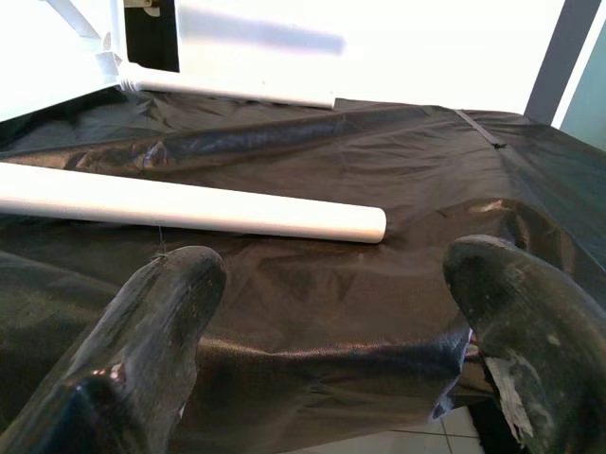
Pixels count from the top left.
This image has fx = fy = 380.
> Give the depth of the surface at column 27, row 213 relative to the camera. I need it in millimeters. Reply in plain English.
The camera is separated from the surface at column 27, row 213 by 250 mm.
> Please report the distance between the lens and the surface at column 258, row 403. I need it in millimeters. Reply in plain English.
Along the camera's viewing axis, the surface at column 258, row 403 is 174 mm out.
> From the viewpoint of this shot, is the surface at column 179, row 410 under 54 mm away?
No.
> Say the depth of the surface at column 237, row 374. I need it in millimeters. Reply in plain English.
In camera coordinates, the surface at column 237, row 374 has a depth of 171 mm.
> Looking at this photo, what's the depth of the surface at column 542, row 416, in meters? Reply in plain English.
The z-distance from the camera to the surface at column 542, row 416 is 0.066 m.
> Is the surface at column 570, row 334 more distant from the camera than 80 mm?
No.
